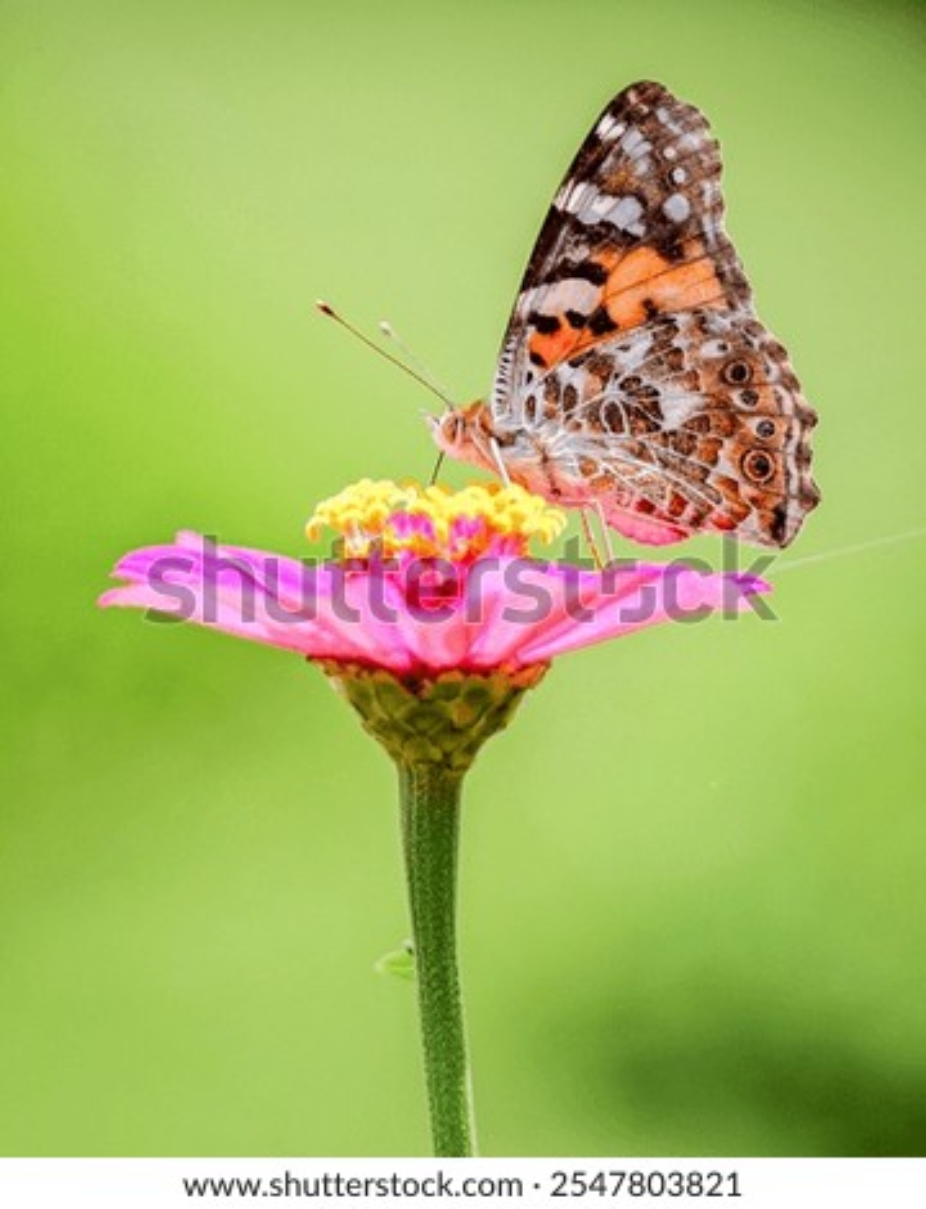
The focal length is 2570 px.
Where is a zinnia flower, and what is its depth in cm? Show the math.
Pixel: (425, 667)
Opposite edges: (389, 482), (472, 1151)
Apparent span = √((472 - 389)² + (1151 - 482)²) = 674 px
Real span ≈ 5.6 cm
Depth = focal length × real span / apparent span = 2570 × 5.6 / 674 = 21.4 cm
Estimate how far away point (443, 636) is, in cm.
21.2
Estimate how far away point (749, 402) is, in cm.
27.0
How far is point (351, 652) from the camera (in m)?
0.213
